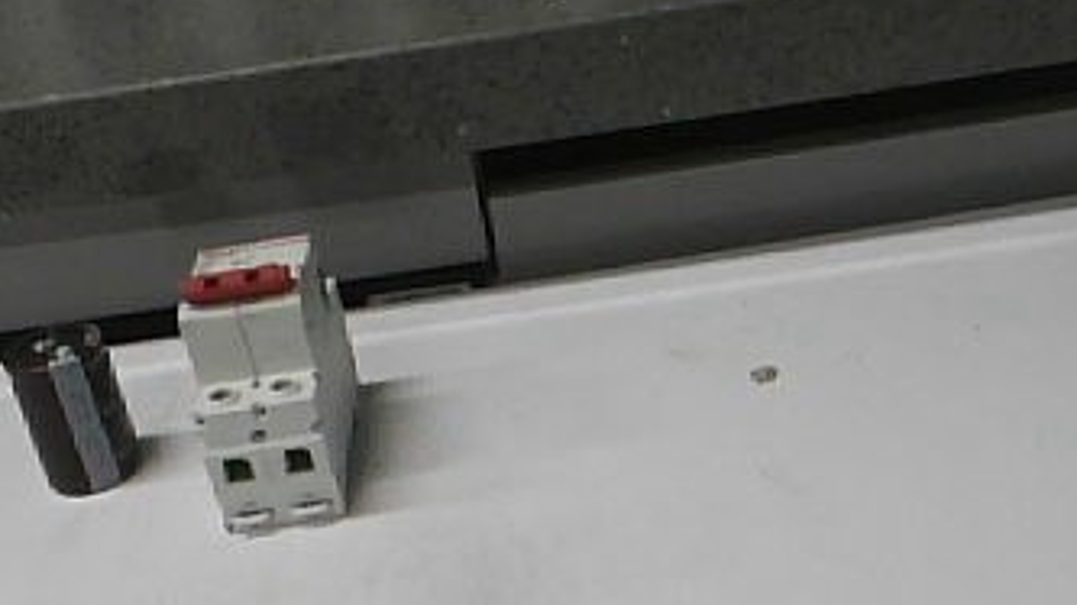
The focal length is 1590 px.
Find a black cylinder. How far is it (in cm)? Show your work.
Location: (66, 389)
Edge pixels: (47, 330), (100, 489)
Span in the image = sqrt((100 - 47)^2 + (489 - 330)^2) = 168 px
True span ≈ 5.2 cm
Distance from the camera = focal length * true span / span in the image = 1590 * 5.2 / 168 = 49.2 cm
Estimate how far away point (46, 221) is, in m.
0.57
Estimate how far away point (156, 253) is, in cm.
58.0
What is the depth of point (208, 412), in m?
0.45
